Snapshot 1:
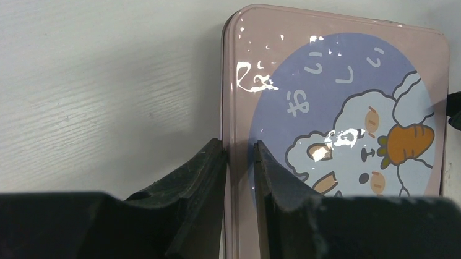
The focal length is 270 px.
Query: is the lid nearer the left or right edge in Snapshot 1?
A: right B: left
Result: A: right
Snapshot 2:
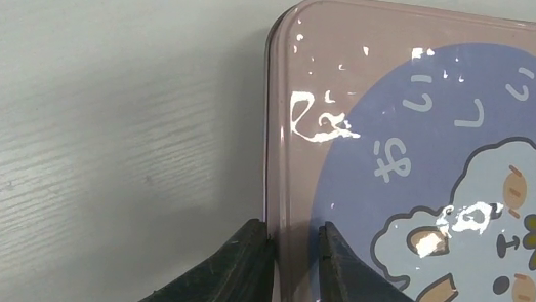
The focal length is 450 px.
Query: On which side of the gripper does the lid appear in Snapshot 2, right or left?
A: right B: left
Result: A: right
